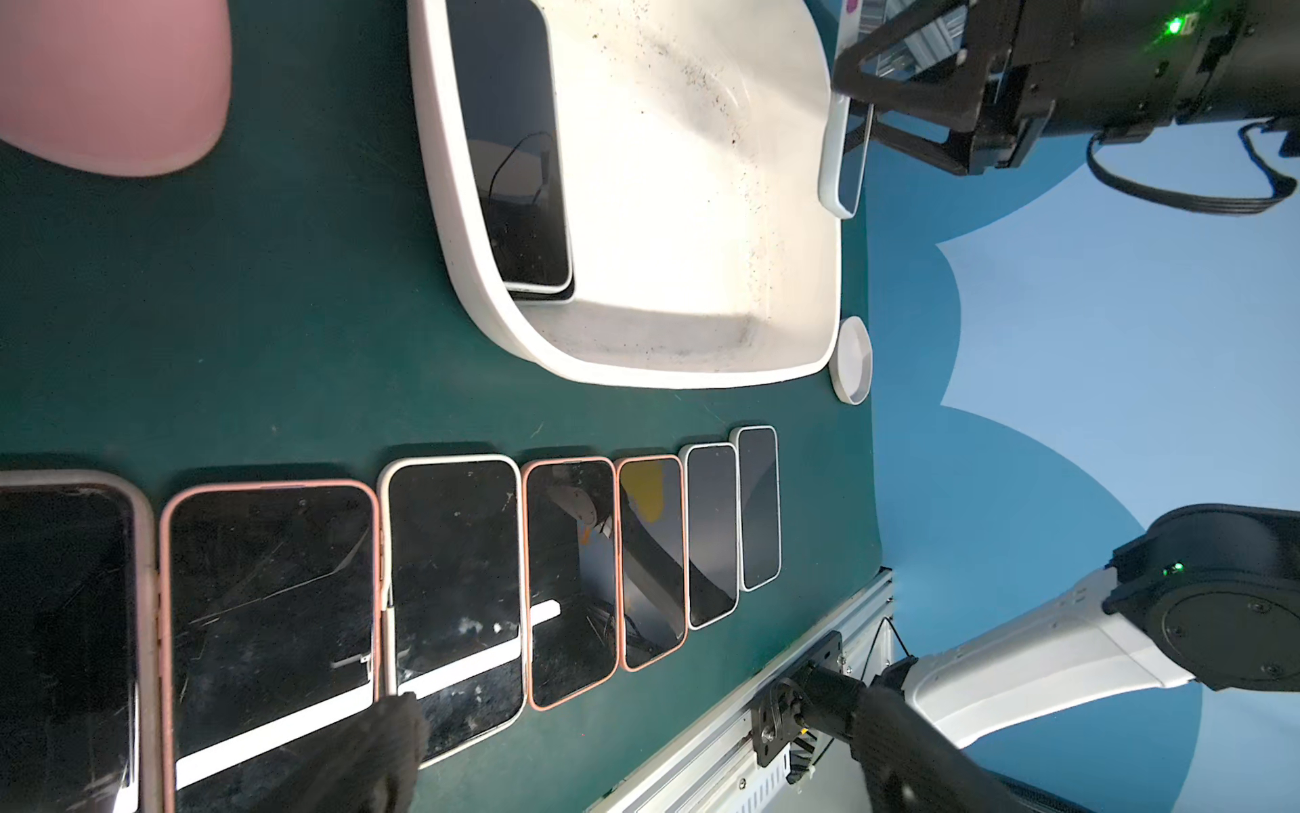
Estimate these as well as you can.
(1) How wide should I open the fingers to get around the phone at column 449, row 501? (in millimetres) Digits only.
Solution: 74
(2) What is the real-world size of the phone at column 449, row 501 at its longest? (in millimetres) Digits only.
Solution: 151
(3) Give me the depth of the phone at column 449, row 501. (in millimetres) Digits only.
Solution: 246
